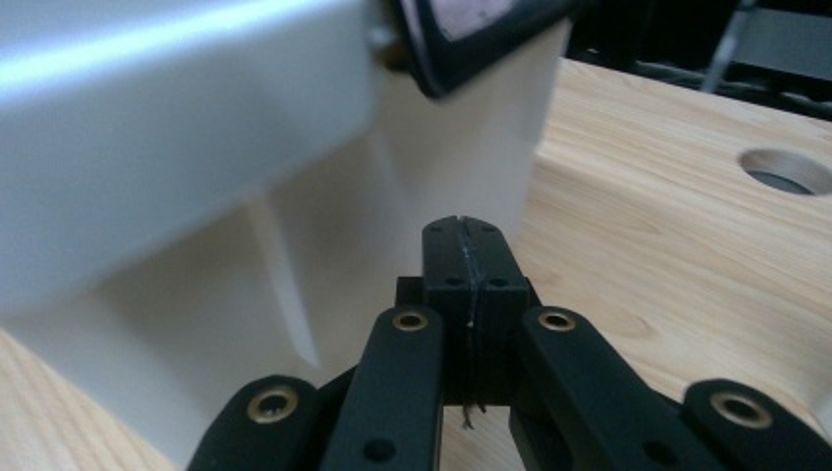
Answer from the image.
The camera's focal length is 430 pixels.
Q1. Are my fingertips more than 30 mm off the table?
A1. yep

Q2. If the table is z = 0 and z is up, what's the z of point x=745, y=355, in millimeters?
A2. 0 mm

